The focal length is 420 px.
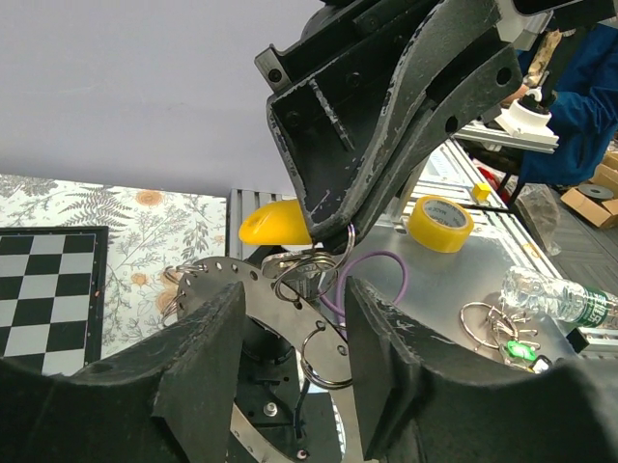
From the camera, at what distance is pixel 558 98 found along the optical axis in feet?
3.968

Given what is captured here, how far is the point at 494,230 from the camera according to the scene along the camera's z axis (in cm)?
82.1

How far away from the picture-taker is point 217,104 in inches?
24.75

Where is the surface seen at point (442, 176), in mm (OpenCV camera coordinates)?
(302, -126, 947)

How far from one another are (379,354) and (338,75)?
4.98 inches

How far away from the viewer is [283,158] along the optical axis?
162 millimetres

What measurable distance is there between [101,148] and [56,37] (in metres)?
0.164

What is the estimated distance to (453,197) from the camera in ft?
2.905

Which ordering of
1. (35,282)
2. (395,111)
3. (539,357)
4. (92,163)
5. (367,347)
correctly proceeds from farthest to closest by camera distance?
(92,163)
(539,357)
(35,282)
(395,111)
(367,347)

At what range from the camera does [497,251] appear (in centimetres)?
76.8

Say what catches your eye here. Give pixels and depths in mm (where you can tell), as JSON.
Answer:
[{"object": "yellow-tagged key", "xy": [274, 222], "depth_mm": 154}, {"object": "tape roll", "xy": [437, 222], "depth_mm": 732}, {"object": "bottle", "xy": [564, 300], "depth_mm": 636}, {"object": "keyring", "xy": [194, 269]}]

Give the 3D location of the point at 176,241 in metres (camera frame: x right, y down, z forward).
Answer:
(-0.193, 0.015, 0.598)

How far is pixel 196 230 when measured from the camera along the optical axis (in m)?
0.625

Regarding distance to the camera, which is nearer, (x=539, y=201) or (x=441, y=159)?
(x=441, y=159)

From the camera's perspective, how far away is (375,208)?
13.8 cm

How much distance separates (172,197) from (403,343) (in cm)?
64.1

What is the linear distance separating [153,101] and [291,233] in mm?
546

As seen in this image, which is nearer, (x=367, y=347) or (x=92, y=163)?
(x=367, y=347)
